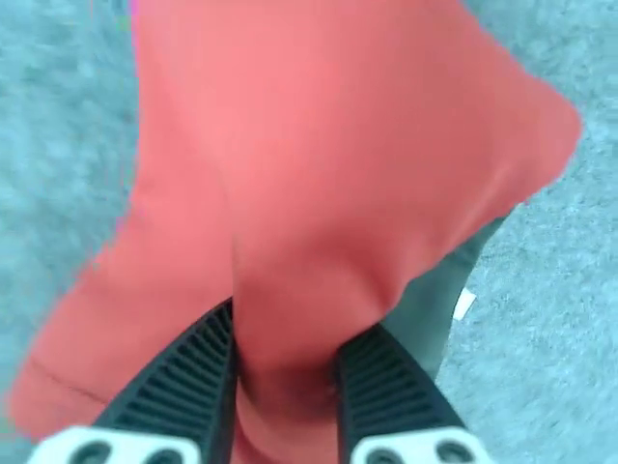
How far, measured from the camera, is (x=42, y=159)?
20.8cm

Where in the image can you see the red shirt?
(329, 174)

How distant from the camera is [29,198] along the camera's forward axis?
20.9 centimetres

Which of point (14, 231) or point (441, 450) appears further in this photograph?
point (14, 231)

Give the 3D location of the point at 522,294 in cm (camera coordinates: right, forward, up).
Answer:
(12.7, 27.1, -3.8)

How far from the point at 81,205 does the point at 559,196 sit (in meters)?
0.267

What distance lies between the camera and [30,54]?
200mm

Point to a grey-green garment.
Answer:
[430,300]

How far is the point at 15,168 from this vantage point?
20.6 cm

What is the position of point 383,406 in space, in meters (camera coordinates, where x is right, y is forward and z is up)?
(0.013, 0.088, -0.035)

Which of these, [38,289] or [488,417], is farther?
[488,417]

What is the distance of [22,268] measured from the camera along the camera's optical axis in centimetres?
21.3

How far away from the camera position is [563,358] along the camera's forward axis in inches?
11.23

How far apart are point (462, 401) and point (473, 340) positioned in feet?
0.134

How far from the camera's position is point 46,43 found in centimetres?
20.1

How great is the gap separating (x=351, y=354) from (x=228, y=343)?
0.102 feet

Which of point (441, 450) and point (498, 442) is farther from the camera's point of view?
point (498, 442)

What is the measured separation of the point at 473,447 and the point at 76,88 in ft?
0.719

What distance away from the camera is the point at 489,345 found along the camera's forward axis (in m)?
0.272
